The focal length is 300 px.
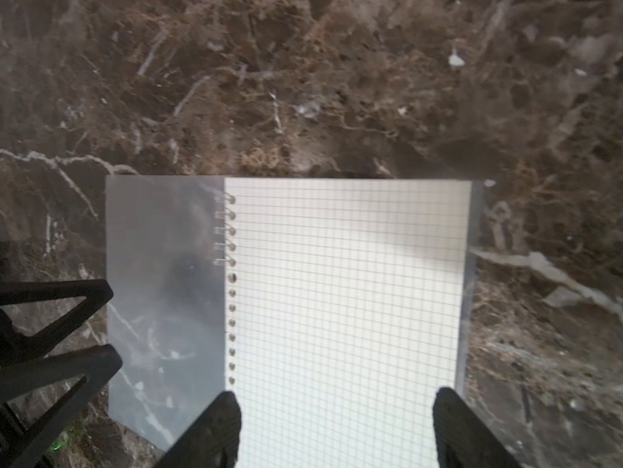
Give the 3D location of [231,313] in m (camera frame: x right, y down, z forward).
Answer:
(-0.055, 0.052, 0.213)

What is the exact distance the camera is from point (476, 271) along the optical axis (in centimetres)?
13.6

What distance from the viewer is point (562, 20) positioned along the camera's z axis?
0.384 feet

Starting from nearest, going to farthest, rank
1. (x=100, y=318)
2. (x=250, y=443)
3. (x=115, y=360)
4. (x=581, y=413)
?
(x=581, y=413) < (x=115, y=360) < (x=250, y=443) < (x=100, y=318)

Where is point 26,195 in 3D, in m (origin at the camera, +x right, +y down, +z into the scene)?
(-0.313, -0.039, 0.354)

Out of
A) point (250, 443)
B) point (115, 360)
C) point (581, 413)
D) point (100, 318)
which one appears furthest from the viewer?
point (100, 318)

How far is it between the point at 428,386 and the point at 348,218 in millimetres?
93

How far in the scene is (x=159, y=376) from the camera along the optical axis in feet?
0.84

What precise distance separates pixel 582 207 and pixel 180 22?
0.886 feet

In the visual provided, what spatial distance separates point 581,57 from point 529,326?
0.355 feet

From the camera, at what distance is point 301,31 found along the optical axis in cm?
17.7

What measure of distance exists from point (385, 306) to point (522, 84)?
0.12 meters

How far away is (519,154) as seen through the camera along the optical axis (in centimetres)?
12.6

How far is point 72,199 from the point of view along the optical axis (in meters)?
0.31

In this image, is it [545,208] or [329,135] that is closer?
[545,208]

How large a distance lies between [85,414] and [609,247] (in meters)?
0.44

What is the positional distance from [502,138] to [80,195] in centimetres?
35.1

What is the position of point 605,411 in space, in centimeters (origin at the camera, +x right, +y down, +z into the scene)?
(12.4, 7.0, 11.4)

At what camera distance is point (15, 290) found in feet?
0.67

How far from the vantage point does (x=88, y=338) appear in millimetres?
305

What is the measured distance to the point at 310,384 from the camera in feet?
0.60

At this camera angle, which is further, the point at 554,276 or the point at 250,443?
the point at 250,443

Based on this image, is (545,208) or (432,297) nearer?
(545,208)
